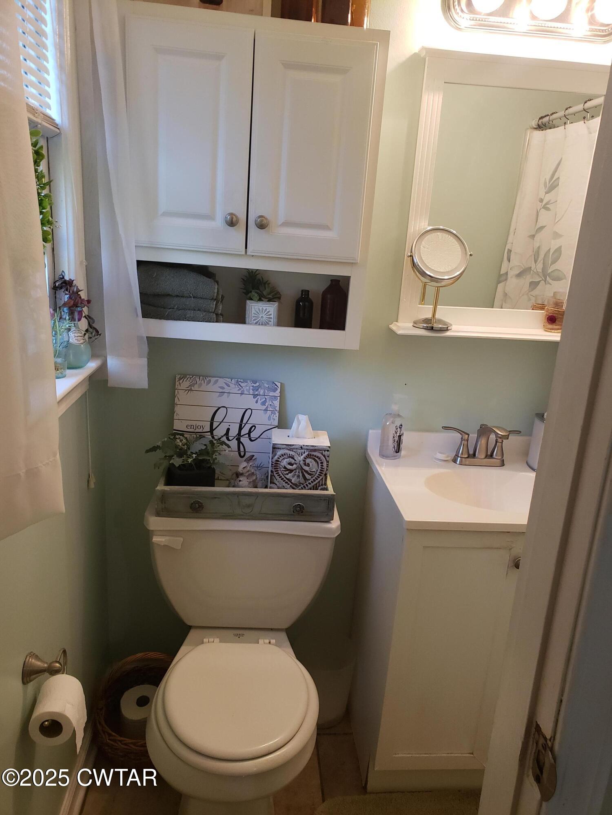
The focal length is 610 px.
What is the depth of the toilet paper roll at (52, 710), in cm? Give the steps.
Opposite edges: (66, 674), (50, 746)
Physical size ~ 13.6 cm
Size in pixels = sqrt((66 - 50)**2 + (746 - 674)**2) = 74 px
Distance = focal length * physical size / size in pixels = 610 * 13.6 / 74 = 112.1 cm
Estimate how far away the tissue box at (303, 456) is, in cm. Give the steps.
Opposite edges: (270, 460), (329, 460)
Physical size ~ 15.9 cm
Size in pixels = 329 - 270 = 59 px
Distance = focal length * physical size / size in pixels = 610 * 15.9 / 59 = 164.4 cm
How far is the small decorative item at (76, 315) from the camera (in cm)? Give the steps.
Opposite edges: (74, 279), (75, 369)
Physical size ~ 20.0 cm
Size in pixels = sqrt((75 - 74)**2 + (369 - 279)**2) = 90 px
Distance = focal length * physical size / size in pixels = 610 * 20.0 / 90 = 135.6 cm
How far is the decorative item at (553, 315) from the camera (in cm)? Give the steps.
Opposite edges: (556, 293), (551, 332)
Physical size ~ 10.9 cm
Size in pixels = sqrt((556 - 551)**2 + (332 - 293)**2) = 39 px
Distance = focal length * physical size / size in pixels = 610 * 10.9 / 39 = 170.5 cm
